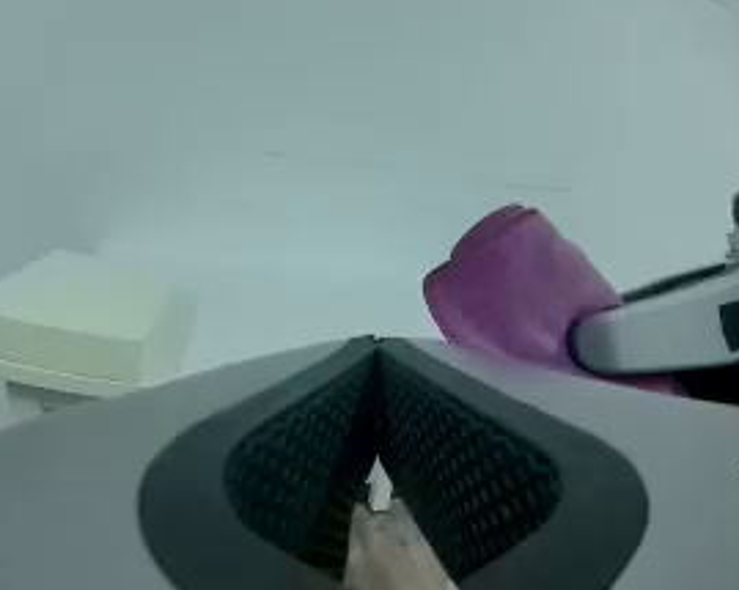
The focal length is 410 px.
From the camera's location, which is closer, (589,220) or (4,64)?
(4,64)

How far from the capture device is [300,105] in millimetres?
1030

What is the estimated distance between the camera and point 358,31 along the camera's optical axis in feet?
3.32

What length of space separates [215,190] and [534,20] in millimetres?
1226

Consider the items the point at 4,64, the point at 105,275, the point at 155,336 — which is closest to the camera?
the point at 155,336

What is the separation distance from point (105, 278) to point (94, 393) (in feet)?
0.79

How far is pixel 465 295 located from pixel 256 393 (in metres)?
0.12

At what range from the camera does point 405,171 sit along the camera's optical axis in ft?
3.86

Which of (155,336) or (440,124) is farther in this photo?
(440,124)

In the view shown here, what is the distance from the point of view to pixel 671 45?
4.759ft

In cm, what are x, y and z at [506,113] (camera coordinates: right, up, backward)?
(46.3, 57.7, -123.6)

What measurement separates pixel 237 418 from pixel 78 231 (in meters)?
1.16

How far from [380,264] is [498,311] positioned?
1.06 meters

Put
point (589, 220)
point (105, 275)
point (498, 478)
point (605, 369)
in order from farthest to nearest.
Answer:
point (589, 220), point (105, 275), point (605, 369), point (498, 478)

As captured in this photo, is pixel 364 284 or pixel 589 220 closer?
pixel 364 284

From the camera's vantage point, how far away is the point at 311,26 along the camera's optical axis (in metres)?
0.97

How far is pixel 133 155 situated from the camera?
0.94 meters

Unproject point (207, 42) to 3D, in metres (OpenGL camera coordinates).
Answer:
(-0.441, 0.636, -0.904)

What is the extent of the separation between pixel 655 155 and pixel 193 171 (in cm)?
182.6

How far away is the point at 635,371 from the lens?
0.16 metres

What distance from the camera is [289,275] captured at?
1160 millimetres

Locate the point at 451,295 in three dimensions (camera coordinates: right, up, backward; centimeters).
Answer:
(3.7, -0.1, -19.0)

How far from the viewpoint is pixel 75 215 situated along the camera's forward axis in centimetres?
94.9
